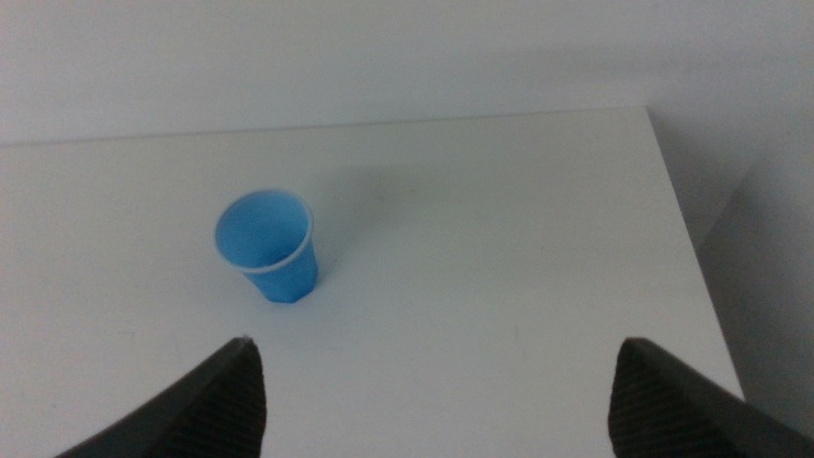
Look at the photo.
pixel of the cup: x=270, y=248
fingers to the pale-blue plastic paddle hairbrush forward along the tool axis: Pale-blue plastic paddle hairbrush not found
